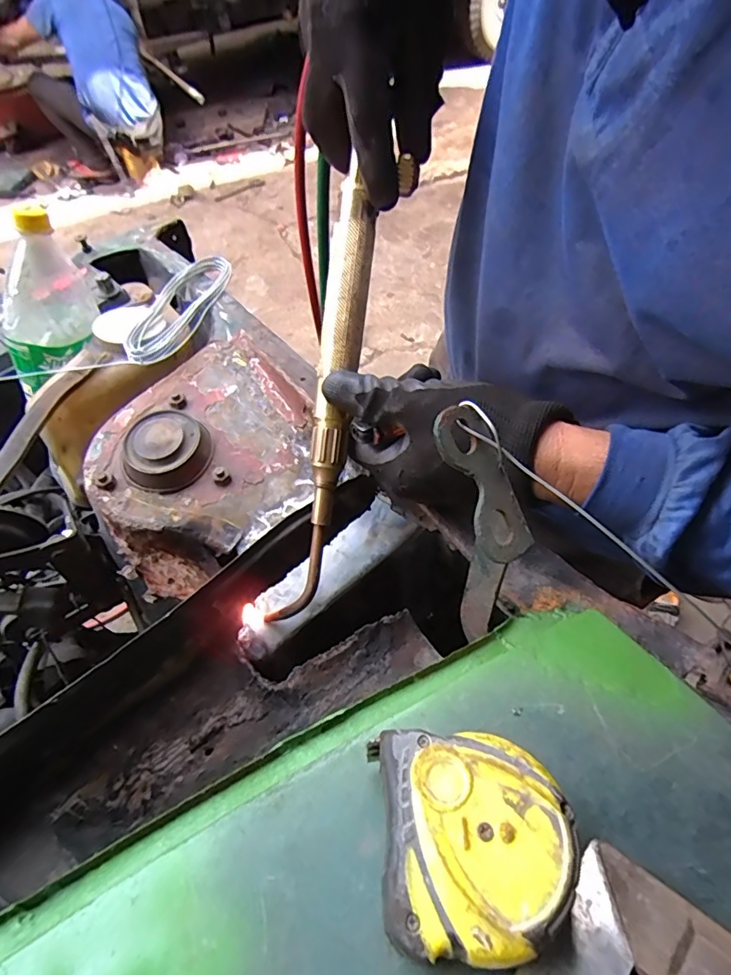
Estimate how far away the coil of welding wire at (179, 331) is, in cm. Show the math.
Opposite edges: (219, 256), (138, 364)
Actual size ≈ 14.7 cm
Size in pixels = √((219 − 138)² + (364 − 256)²) = 135 px
Focal length ≈ 500 px
Distance from the camera = focal length × actual size / size in pixels = 500 × 14.7 / 135 = 54.4 cm
